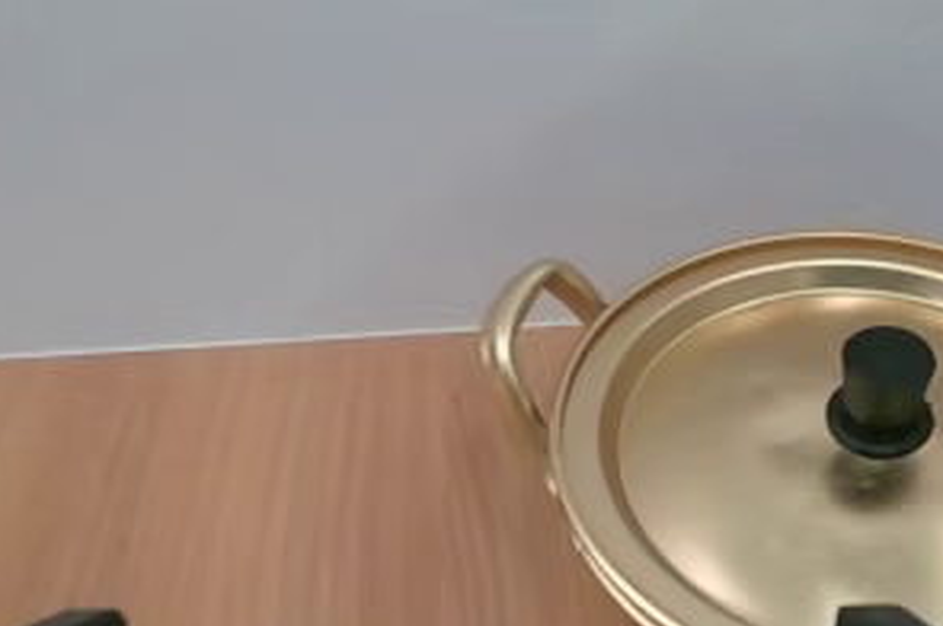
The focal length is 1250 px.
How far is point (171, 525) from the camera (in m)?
0.405
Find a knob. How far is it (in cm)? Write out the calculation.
Pixel: (880, 394)
Endpoints: (880, 327), (880, 461)
Size in the image = 461 - 327 = 134 px
Actual size ≈ 3.4 cm
Distance = focal length * actual size / size in the image = 1250 * 3.4 / 134 = 31.7 cm
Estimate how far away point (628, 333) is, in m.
0.359
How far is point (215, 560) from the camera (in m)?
0.394
